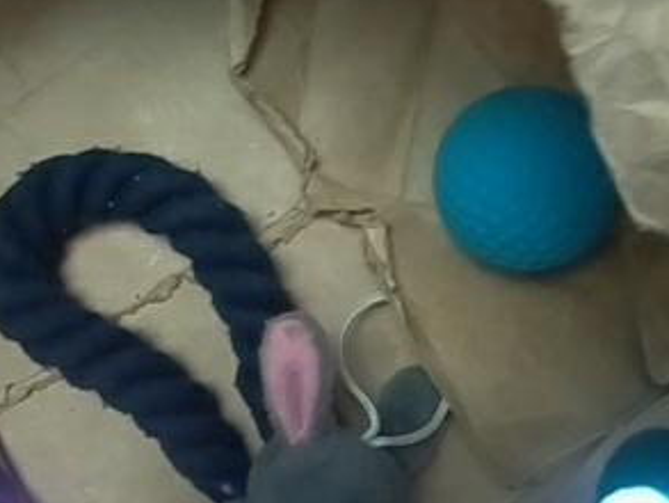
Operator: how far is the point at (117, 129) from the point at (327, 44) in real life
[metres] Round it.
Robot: Roughly 0.05 m.
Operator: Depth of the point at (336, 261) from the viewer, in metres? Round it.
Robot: Roughly 0.18 m.
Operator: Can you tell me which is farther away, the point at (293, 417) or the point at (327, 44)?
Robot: The point at (327, 44).
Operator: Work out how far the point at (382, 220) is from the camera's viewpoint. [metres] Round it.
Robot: Roughly 0.18 m.
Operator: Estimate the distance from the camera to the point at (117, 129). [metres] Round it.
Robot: Roughly 0.18 m.
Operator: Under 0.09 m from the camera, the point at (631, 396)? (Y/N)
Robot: N.
